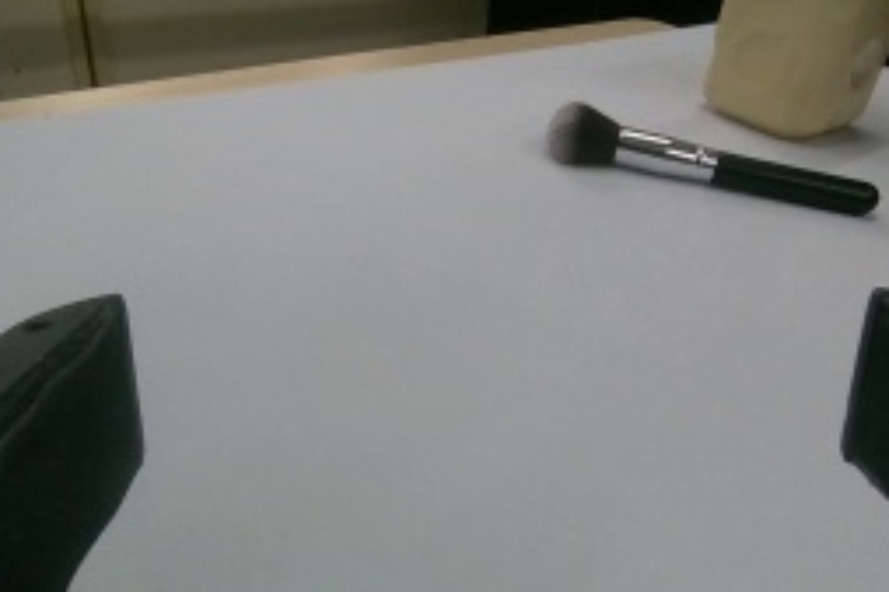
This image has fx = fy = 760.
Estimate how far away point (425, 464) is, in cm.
21.9
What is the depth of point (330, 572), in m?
0.187
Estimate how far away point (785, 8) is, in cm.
42.5
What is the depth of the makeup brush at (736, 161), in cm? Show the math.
Real size ≈ 16.1 cm
Endpoints: (550, 129), (874, 186)
Size in pixels = √((874 − 550)² + (186 − 129)²) = 329 px
Depth = focal length × real size ÷ size in pixels = 760 × 16.1 ÷ 329 = 37.2 cm
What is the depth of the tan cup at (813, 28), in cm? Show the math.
Real size ≈ 9.5 cm
Endpoints: (726, 4), (888, 50)
Size in pixels = √((888 − 726)² + (50 − 4)²) = 168 px
Depth = focal length × real size ÷ size in pixels = 760 × 9.5 ÷ 168 = 43.0 cm
